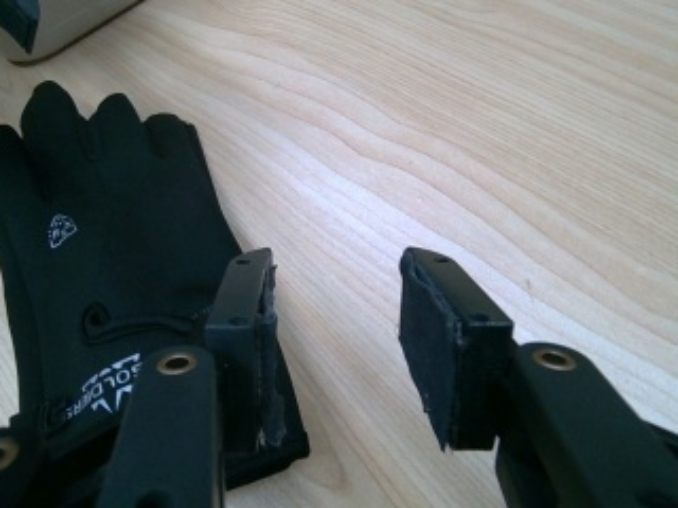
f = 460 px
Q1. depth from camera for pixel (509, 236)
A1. About 7.7 inches

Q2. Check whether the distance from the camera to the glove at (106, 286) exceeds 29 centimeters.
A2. No

